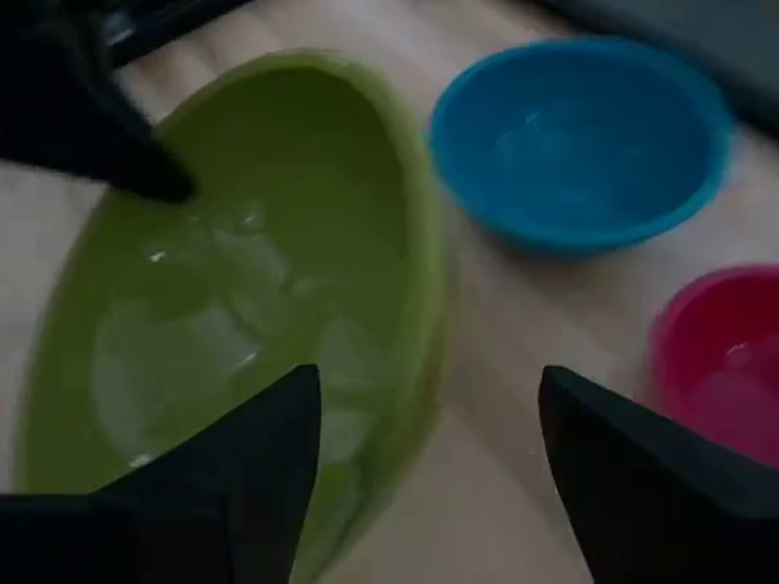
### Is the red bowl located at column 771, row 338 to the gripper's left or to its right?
Right.

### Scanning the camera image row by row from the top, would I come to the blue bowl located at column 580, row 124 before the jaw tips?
Yes.

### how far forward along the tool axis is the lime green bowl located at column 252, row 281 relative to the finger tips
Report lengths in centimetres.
10.5 centimetres.

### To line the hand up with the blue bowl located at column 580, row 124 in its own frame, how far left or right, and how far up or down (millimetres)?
Right by 119 millimetres and up by 40 millimetres.

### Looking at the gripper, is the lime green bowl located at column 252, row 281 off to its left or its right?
Left.

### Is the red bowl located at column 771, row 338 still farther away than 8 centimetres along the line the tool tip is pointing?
Yes.

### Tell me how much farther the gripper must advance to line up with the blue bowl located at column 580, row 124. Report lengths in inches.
10.0 inches.

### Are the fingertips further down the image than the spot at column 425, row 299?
Yes.

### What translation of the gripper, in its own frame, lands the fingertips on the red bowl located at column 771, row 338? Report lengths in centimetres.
Right by 17.8 centimetres, down by 5.1 centimetres and forward by 13.0 centimetres.

